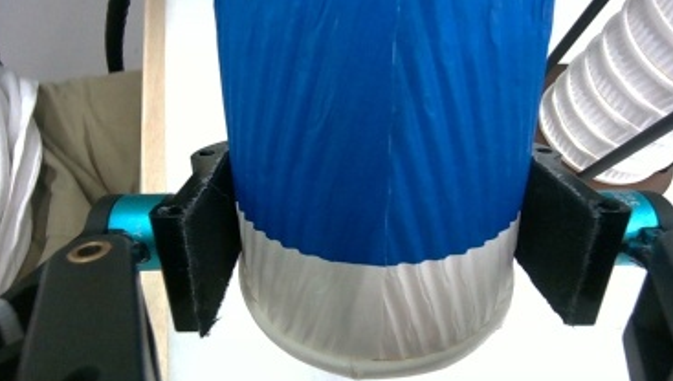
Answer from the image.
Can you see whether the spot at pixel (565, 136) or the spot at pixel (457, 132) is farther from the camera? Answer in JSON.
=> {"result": "spot at pixel (565, 136)"}
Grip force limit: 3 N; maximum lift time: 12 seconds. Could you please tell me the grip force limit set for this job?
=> The grip force limit for this job is 3 N.
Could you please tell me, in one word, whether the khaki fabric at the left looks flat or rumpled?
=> Rumpled
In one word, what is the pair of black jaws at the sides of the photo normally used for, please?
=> Gripping
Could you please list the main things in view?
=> Gripper jaws, blue-and-white ridged object, white ridged stack, fabric
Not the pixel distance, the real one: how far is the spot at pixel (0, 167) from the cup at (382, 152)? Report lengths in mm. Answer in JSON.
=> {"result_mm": 295}
